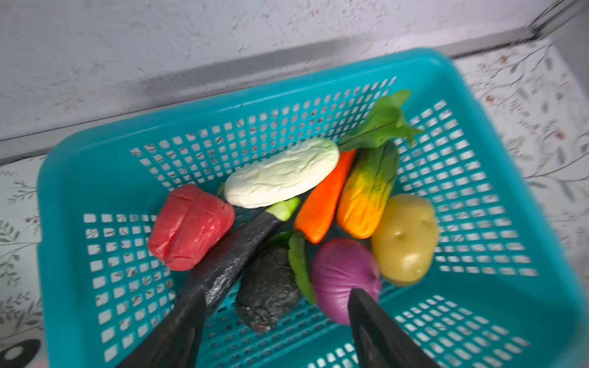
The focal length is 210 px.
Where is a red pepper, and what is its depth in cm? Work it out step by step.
Position in the image: (195, 217)
Opposite edges: (159, 213), (214, 245)
Span in the image = sqrt((214 - 159)^2 + (245 - 213)^2) = 64 px
True span ≈ 5.8 cm
Distance from the camera = focal length * true span / span in the image = 210 * 5.8 / 64 = 19.0 cm
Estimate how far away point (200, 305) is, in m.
0.087
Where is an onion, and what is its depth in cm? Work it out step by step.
Position in the image: (344, 270)
Opposite edges: (317, 300), (372, 255)
Span in the image = sqrt((372 - 317)^2 + (300 - 255)^2) = 71 px
True span ≈ 6.7 cm
Distance from the camera = focal length * true span / span in the image = 210 * 6.7 / 71 = 19.8 cm
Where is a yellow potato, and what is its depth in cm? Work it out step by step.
Position in the image: (406, 234)
Opposite edges: (390, 282), (419, 197)
Span in the image = sqrt((419 - 390)^2 + (282 - 197)^2) = 90 px
True span ≈ 9.1 cm
Distance from the camera = focal length * true span / span in the image = 210 * 9.1 / 90 = 21.2 cm
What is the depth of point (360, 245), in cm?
20.6
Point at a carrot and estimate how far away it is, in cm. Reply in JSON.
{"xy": [313, 220], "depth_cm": 21.7}
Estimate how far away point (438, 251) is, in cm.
23.6
